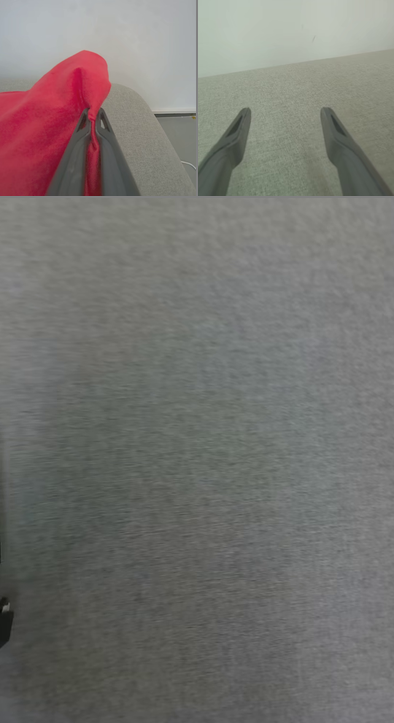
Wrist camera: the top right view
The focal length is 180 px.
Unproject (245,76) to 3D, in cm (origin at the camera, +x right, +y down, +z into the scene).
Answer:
(-8.0, -3.5, 27.5)

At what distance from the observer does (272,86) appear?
0.747 ft

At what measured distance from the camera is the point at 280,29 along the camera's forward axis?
439 millimetres

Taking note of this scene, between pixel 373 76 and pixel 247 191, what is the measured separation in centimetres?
21.7

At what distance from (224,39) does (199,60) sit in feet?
0.260

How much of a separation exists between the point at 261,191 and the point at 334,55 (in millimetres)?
476

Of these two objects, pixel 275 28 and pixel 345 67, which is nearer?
pixel 345 67

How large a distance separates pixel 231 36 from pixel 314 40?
216 mm

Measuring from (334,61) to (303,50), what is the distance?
7.36 inches

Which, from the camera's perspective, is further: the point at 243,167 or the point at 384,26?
the point at 384,26

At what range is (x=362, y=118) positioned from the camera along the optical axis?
16.7 centimetres

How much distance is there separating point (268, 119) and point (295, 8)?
1.168ft

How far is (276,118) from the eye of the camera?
0.168 metres

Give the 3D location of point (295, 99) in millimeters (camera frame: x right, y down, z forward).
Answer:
(-1, 2, 195)

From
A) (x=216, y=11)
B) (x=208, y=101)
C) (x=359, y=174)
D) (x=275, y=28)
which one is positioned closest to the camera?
(x=359, y=174)

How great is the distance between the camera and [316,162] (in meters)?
0.126

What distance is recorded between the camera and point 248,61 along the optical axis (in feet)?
1.472

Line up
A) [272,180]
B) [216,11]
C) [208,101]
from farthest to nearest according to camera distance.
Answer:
[216,11], [208,101], [272,180]

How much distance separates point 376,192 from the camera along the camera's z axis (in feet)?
0.197

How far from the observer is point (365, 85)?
0.735 ft

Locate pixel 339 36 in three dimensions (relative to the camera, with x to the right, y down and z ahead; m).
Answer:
(0.122, -0.171, 0.502)

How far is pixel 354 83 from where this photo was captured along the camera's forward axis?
228 millimetres

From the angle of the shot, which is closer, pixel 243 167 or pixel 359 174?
pixel 359 174
